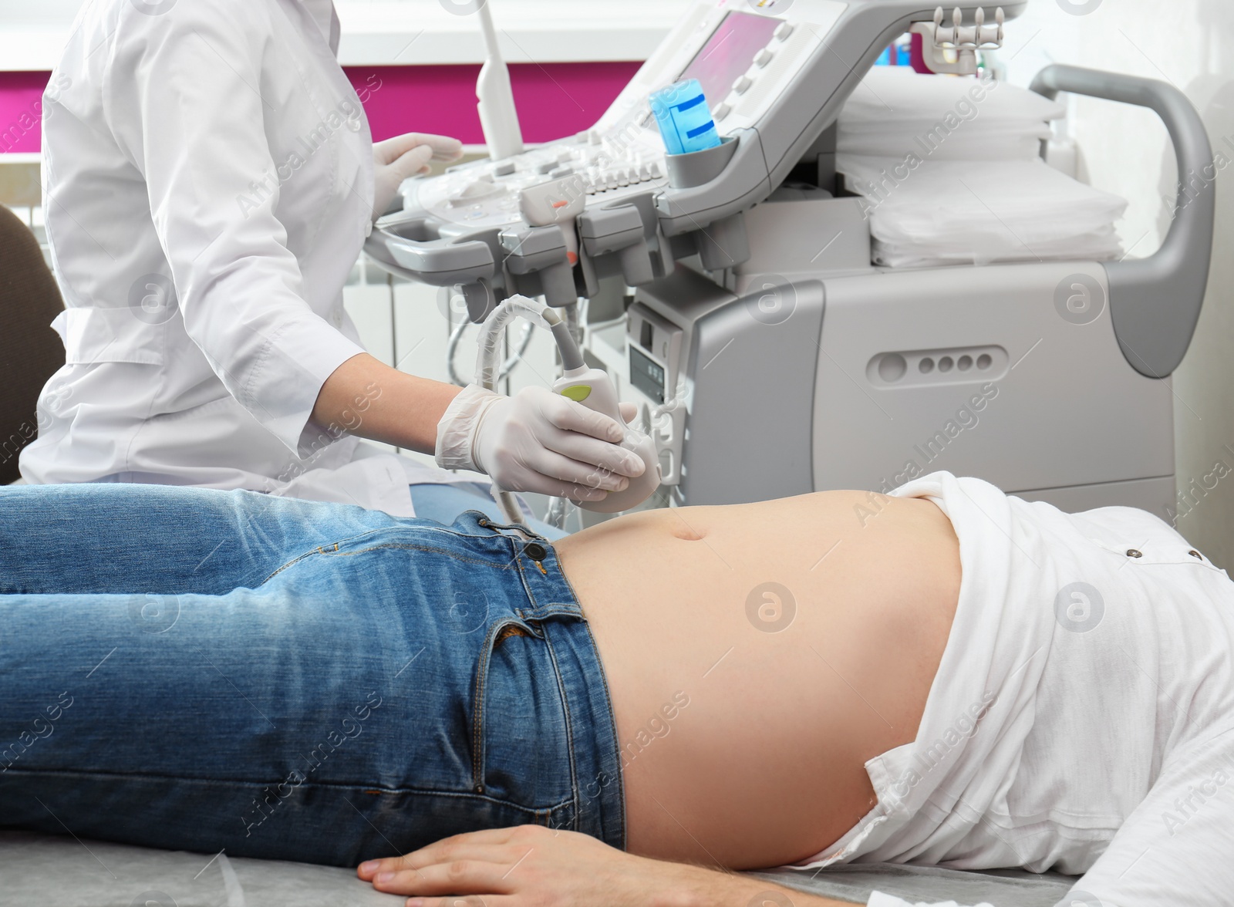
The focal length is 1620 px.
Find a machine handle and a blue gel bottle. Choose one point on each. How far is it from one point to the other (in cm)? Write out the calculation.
Machine handle: at (1188, 240), depth: about 168.0 cm
Blue gel bottle: at (684, 117), depth: about 159.3 cm
Offset in the image plane: about 53.9 cm
Depth offset = 168.0 - 159.3 = 8.7 cm
Distance = sqrt(offset in the image plane^2 + depth offset^2) = sqrt(53.9^2 + 8.7^2) = 54.6 cm
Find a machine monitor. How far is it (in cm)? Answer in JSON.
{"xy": [729, 52], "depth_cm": 181.7}
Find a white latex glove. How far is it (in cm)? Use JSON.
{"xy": [536, 443], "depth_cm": 134.5}
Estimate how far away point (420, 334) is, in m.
2.57
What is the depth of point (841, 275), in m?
1.68
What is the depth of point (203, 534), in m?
1.34
